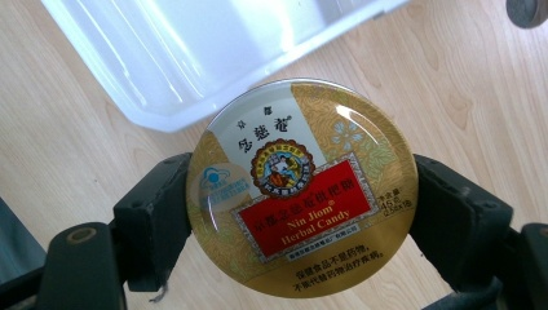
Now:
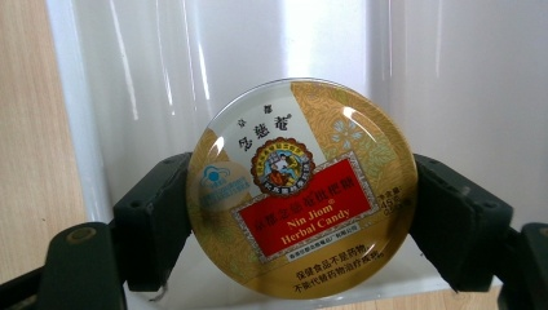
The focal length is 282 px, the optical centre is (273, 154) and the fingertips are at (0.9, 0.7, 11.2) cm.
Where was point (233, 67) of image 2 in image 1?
out of view
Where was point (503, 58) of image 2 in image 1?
out of view
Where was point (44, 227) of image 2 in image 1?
[98, 187]
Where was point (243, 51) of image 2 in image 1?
out of view
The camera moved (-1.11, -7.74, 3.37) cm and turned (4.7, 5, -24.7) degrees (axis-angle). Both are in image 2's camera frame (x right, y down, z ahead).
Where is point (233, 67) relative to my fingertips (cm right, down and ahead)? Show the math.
Same point in image 1: out of view, so can't triangulate
Depth: about 20.3 cm
Right of the camera = (x - centre x) * depth / focal length = (233 - 273) * 20.3 / 282 = -2.9 cm
Down from the camera = (y - centre y) * depth / focal length = (67 - 154) * 20.3 / 282 = -6.3 cm
From the fingertips = (right, down, depth) - fingertips = (-2.9, -6.3, 20.3) - (0.9, 0.7, 11.2) = (-3.8, -7.0, 9.1) cm
Between the fingers? no
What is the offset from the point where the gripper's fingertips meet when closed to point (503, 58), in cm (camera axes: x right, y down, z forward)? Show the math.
Same point in image 1: out of view, so can't triangulate
Depth: about 22.7 cm
Right of the camera: about 18.7 cm
Down from the camera: about -7.8 cm
From the fingertips = (right, down, depth) - fingertips = (18.7, -7.8, 22.7) - (0.9, 0.7, 11.2) = (17.8, -8.5, 11.5) cm
Between the fingers? no
